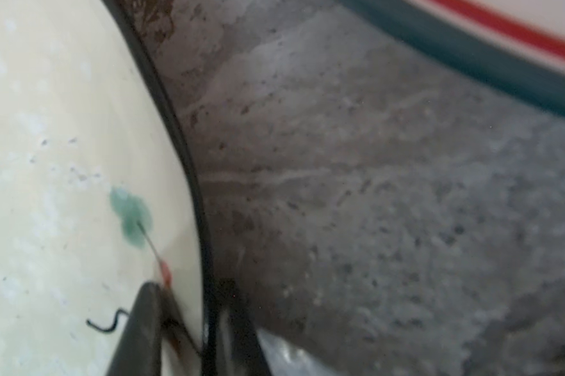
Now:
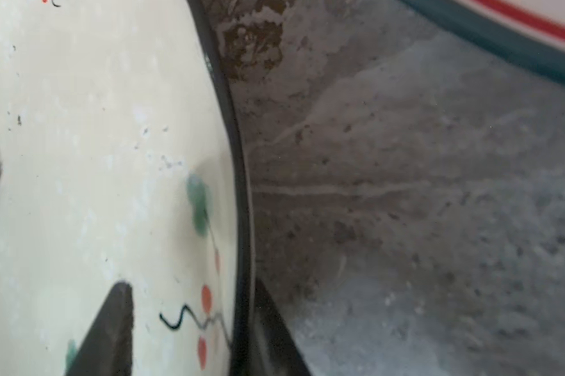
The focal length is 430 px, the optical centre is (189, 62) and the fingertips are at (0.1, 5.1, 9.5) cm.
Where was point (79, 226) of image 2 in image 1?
out of view
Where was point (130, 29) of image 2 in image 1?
[2, 21]
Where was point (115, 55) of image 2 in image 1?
out of view
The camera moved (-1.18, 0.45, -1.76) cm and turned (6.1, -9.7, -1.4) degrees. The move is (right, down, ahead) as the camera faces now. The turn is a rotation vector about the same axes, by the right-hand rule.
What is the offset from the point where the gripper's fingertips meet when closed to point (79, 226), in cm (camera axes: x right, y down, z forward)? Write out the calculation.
In image 1: out of view, so can't triangulate
Depth: about 16.5 cm
Right of the camera: about -4.2 cm
Down from the camera: about 5.9 cm
From the fingertips = (right, down, depth) - fingertips = (-4.2, 5.9, 16.5) - (0.1, 5.1, 9.5) = (-4.3, 0.8, 7.0) cm
If I closed now, would that point be between the fingertips? no
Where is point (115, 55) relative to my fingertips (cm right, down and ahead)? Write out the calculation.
In image 1: out of view, so can't triangulate
Depth: about 14.6 cm
Right of the camera = (x - centre x) * depth / focal length = (115 - 189) * 14.6 / 430 = -2.5 cm
Down from the camera = (y - centre y) * depth / focal length = (55 - 62) * 14.6 / 430 = -0.2 cm
From the fingertips = (right, down, depth) - fingertips = (-2.5, -0.2, 14.6) - (0.1, 5.1, 9.5) = (-2.6, -5.3, 5.1) cm
If I closed now, would that point be between the fingertips? no
